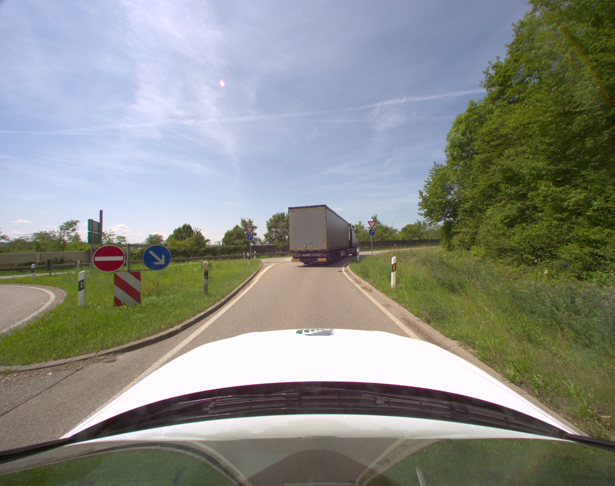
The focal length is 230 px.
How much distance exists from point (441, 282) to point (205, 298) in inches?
270

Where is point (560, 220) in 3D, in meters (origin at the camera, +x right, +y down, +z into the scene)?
(9.00, -0.76, 8.32)

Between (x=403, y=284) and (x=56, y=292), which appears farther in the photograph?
(x=56, y=292)

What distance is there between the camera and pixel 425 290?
21.4 feet

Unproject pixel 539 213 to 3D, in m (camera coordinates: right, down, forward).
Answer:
(9.25, -1.13, 9.34)

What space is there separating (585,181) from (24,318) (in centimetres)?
1650

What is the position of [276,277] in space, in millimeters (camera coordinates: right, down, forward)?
(-1625, 1631, 10691)

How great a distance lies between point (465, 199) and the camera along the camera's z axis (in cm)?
1923

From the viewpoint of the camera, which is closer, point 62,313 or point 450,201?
point 62,313

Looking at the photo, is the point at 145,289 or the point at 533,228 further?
the point at 533,228

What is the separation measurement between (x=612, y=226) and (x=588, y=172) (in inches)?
67.9

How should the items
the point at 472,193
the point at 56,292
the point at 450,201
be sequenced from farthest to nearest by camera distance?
the point at 450,201 → the point at 472,193 → the point at 56,292

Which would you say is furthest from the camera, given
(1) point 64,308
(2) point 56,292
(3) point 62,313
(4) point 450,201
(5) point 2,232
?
(5) point 2,232

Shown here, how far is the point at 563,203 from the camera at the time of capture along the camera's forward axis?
25.1 ft

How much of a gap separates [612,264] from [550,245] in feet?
8.03

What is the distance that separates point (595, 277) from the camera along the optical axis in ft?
21.5

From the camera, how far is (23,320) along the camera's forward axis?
18.4 feet

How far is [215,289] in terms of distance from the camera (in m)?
7.23

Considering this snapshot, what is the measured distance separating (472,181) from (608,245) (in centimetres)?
1192

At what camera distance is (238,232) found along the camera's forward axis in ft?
152

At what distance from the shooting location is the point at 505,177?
1115cm

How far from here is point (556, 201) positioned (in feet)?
26.4

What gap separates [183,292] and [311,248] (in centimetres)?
890
